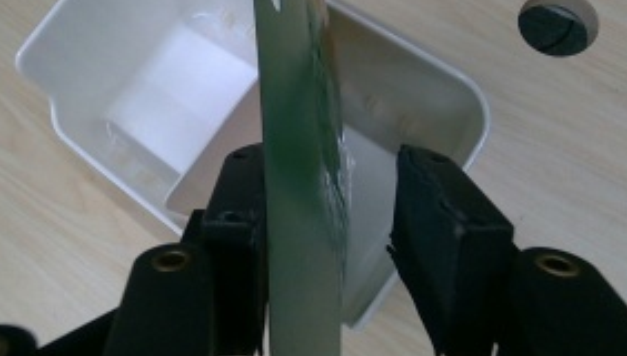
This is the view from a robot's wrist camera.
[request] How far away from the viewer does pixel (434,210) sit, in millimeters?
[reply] 81 millimeters
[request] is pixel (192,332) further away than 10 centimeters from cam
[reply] no
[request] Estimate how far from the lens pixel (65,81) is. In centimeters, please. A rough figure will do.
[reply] 29 centimeters
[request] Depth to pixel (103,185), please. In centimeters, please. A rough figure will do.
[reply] 34 centimeters
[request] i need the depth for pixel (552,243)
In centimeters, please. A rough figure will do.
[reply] 30 centimeters
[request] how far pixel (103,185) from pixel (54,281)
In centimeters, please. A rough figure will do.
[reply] 7 centimeters
